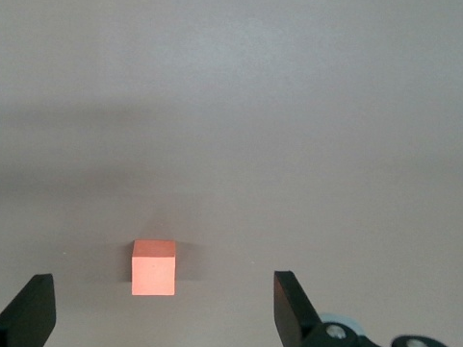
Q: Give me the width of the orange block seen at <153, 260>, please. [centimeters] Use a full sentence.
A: Measured across, the orange block seen at <153, 260> comes to 6.0 cm.
